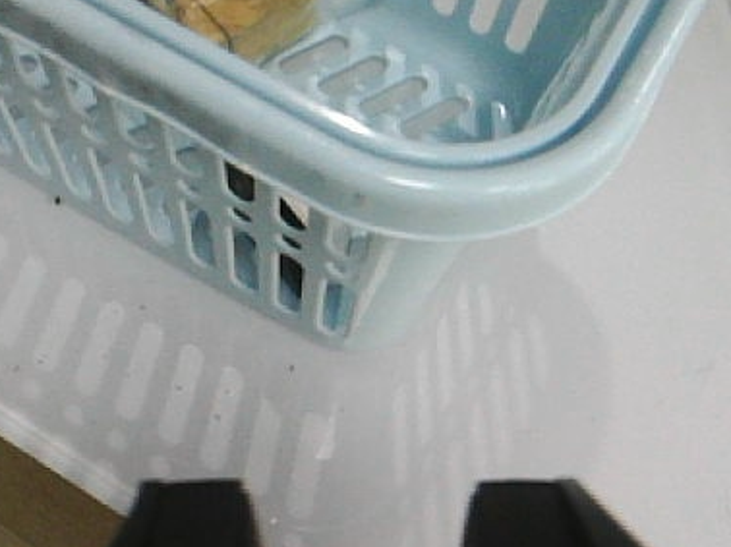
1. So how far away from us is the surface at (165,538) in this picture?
The camera's distance to the surface at (165,538) comes out to 10.0 cm.
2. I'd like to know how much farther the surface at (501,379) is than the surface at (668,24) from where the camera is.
The camera's distance to the surface at (501,379) is greater than its distance to the surface at (668,24) by 15.3 cm.
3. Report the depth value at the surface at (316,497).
From where the picture was taken, the surface at (316,497) is about 36.7 cm away.
